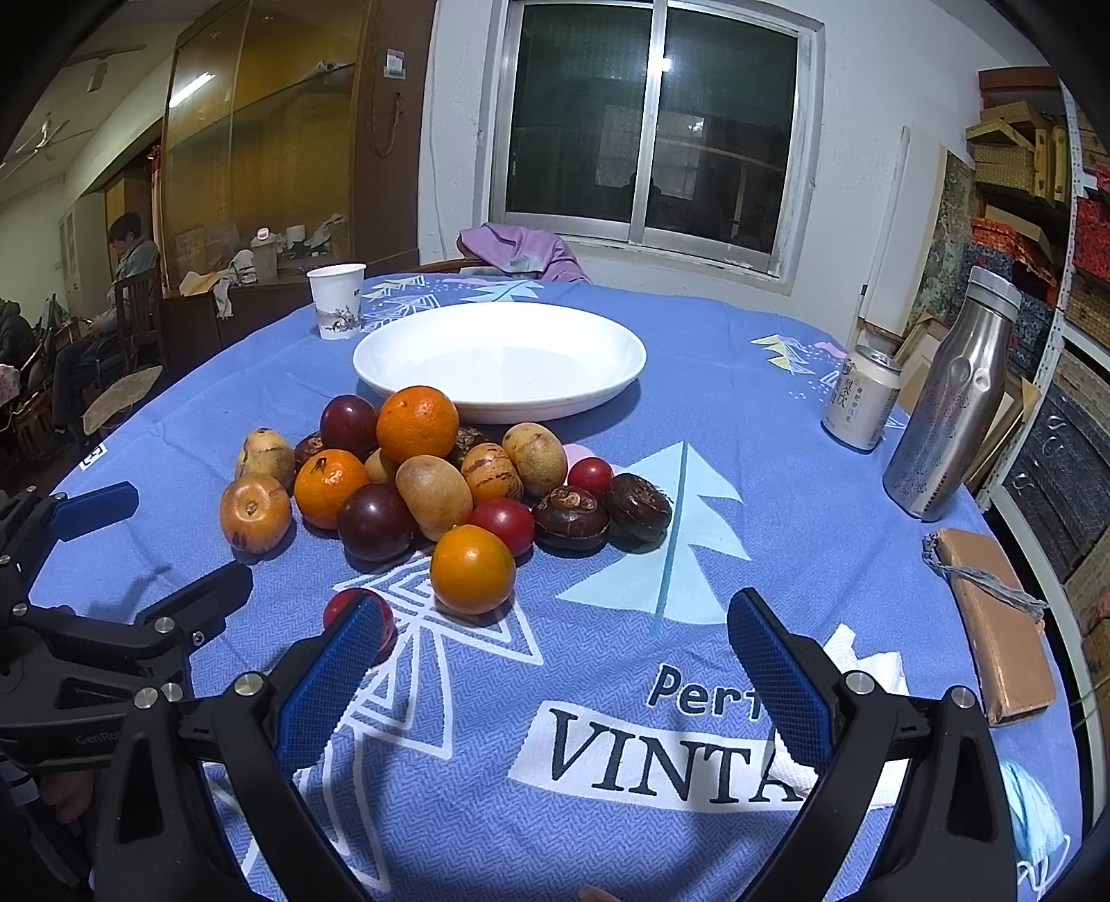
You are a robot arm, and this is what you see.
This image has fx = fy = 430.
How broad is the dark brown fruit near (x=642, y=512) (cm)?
3.7 cm
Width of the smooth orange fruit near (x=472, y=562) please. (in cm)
3.6 cm
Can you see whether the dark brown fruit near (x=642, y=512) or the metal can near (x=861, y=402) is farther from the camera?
The metal can
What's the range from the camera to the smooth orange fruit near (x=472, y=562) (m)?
0.171 m
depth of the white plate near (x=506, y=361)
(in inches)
15.6 in
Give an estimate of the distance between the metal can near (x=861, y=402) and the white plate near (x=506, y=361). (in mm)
338 mm
